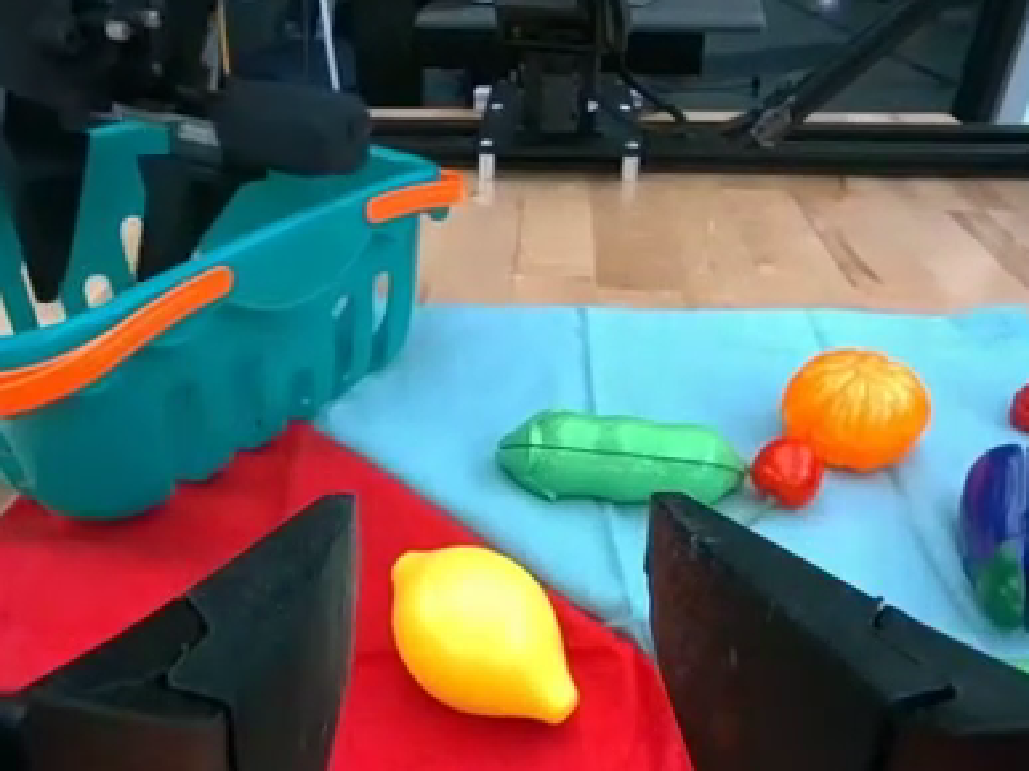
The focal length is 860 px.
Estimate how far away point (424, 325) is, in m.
0.438
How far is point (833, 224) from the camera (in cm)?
54.9
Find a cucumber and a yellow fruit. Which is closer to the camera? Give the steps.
Cucumber: at (575, 455), depth: about 31.3 cm
Yellow fruit: at (477, 631), depth: about 22.9 cm
Depths: 22.9 < 31.3
Closer: yellow fruit
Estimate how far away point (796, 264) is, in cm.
49.9
